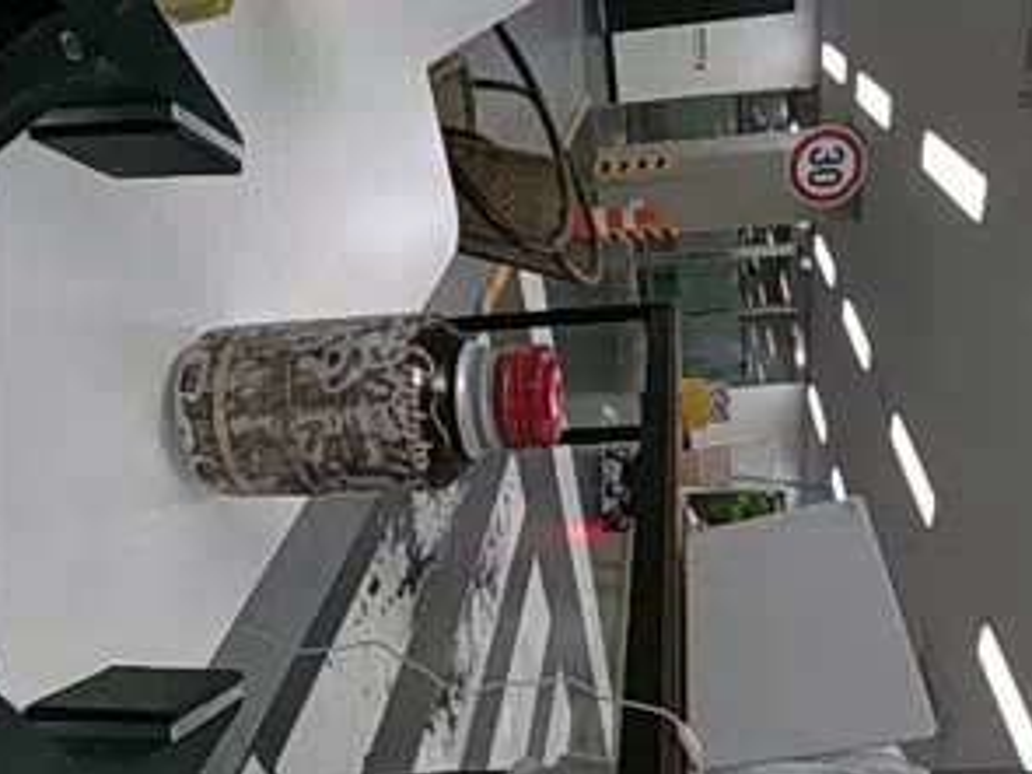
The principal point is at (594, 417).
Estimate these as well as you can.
Locate the bottle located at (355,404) in 3D relative to the camera. Output x, y, z in centimetres, where the axes are x right, y down, z forward.
Answer:
(-7.9, -0.4, 25.1)
